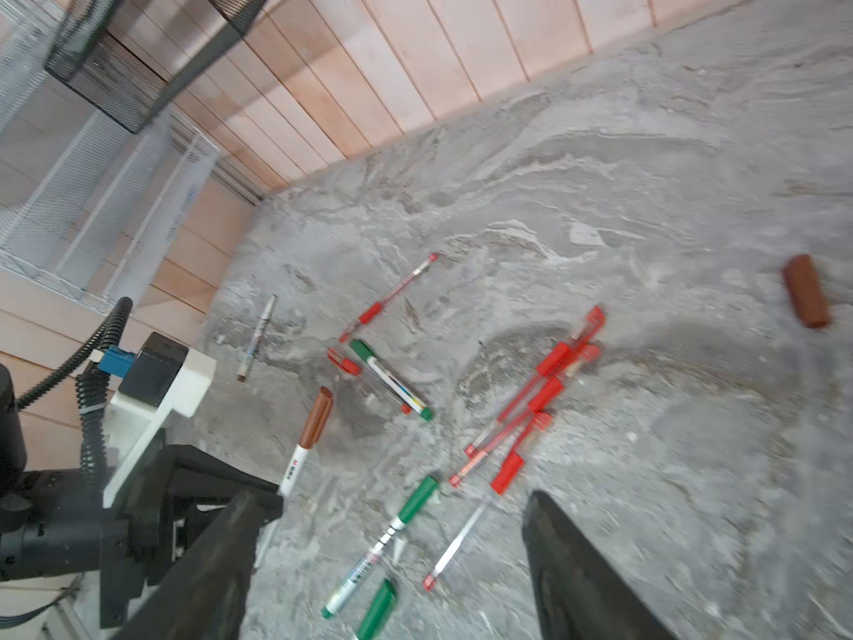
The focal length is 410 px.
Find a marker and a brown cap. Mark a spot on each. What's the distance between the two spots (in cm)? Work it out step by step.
Marker: pixel (357, 345), depth ~ 46.2 cm
Brown cap: pixel (801, 279), depth ~ 24.4 cm
Difference in the image plane ~ 29.0 cm
Depth difference = 46.2 - 24.4 = 21.8 cm
Total distance = sqrt(difference in the image plane**2 + depth difference**2) = sqrt(29.0**2 + 21.8**2) = 36.3 cm
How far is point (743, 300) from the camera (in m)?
0.265
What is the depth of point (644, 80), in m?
0.396
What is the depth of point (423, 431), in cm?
36.9
